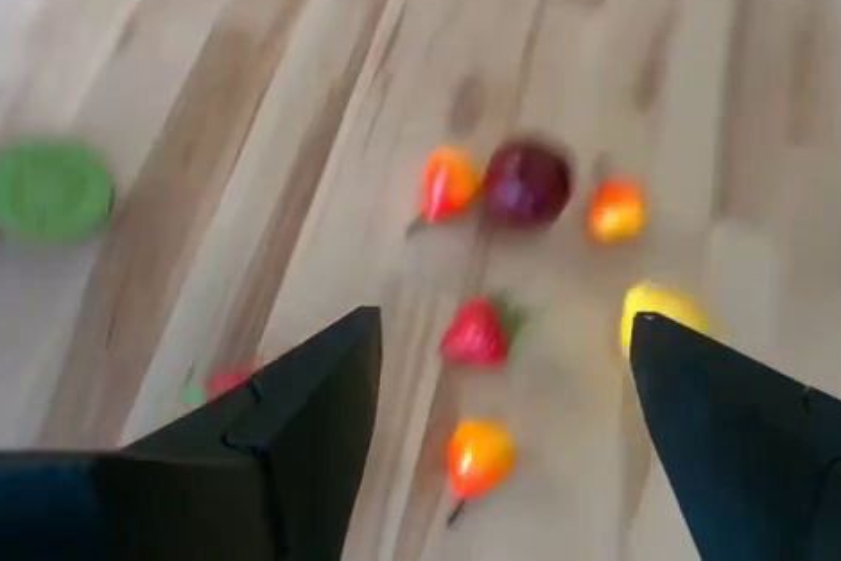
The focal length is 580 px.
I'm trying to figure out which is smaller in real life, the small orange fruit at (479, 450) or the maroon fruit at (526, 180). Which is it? The small orange fruit
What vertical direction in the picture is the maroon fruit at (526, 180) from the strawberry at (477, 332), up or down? Up
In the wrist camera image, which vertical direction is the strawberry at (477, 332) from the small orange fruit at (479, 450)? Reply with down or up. Up
